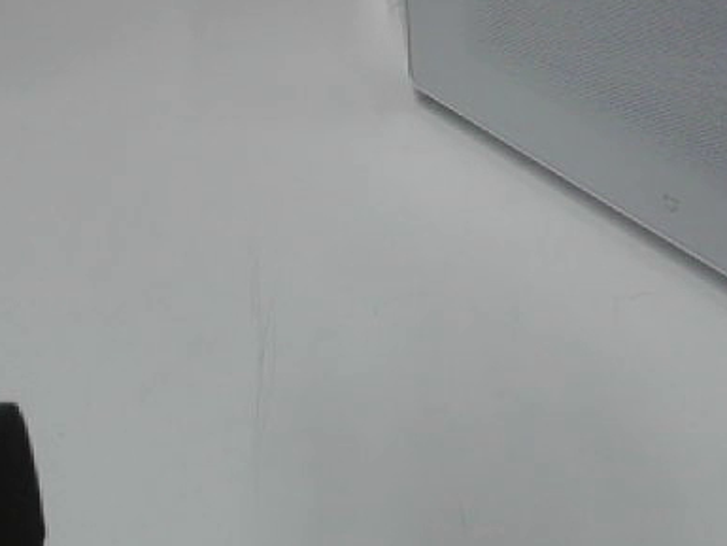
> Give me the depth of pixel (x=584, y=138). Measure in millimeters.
442 mm
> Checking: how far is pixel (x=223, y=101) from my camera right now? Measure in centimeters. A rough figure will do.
55 cm
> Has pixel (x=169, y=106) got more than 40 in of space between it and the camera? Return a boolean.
false
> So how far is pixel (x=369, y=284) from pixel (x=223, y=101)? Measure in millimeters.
167 mm
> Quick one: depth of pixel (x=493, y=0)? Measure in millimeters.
434 mm
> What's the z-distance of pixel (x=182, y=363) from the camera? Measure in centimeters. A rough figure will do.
44 cm
